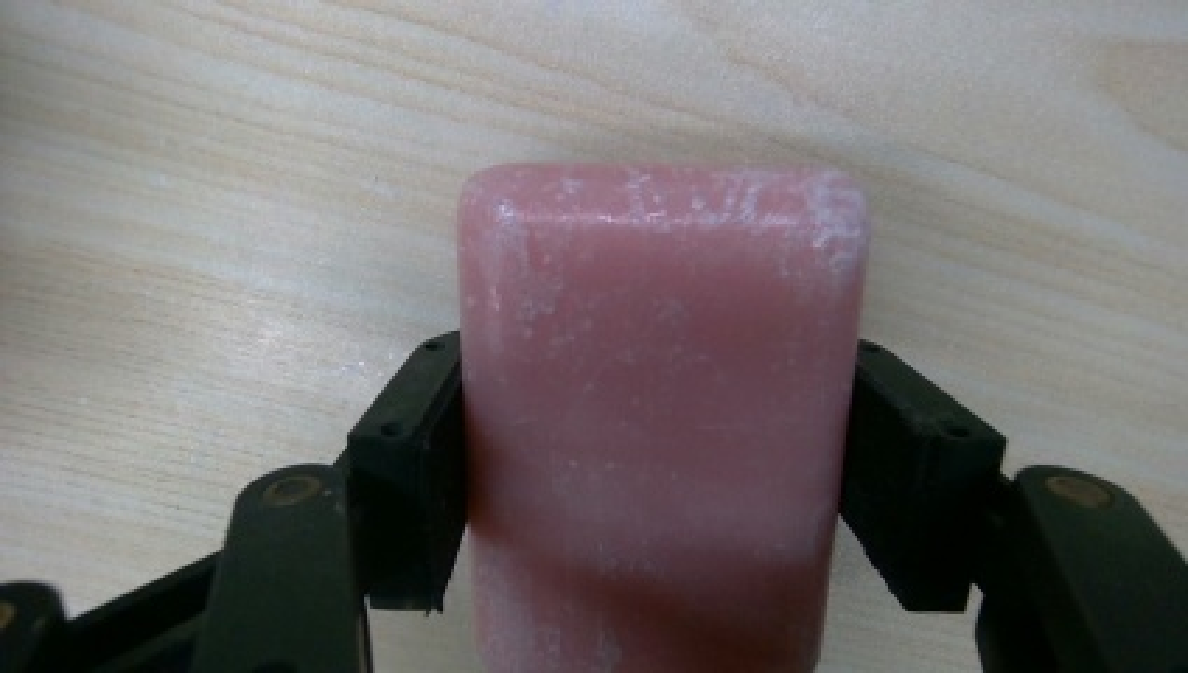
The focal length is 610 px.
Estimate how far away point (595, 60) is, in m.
0.10
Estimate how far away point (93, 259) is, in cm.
10.8
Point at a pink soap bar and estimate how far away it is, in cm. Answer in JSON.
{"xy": [662, 281], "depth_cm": 7.0}
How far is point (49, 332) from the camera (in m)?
0.11
